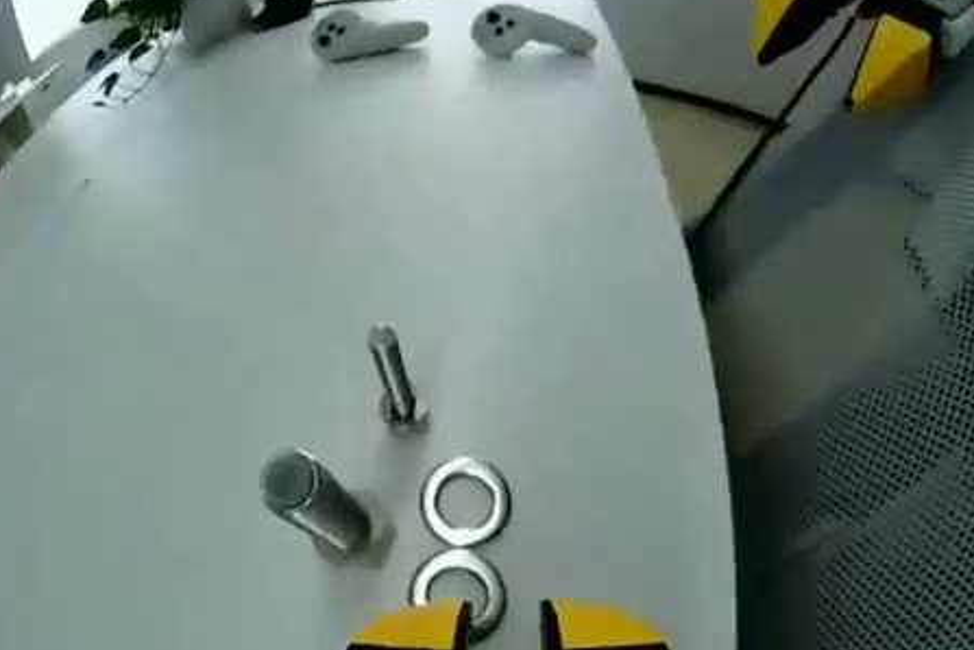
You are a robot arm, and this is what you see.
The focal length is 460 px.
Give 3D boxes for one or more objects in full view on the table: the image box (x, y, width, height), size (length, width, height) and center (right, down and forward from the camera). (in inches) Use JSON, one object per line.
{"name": "thin metal bolt", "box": [261, 449, 112, 105], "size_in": [0.7, 0.7, 2.7], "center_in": [-2.0, 2.4, 5.3]}
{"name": "thin metal bolt", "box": [368, 325, 59, 107], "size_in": [0.7, 0.4, 2.4], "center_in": [-1.4, 0.9, 6.6]}

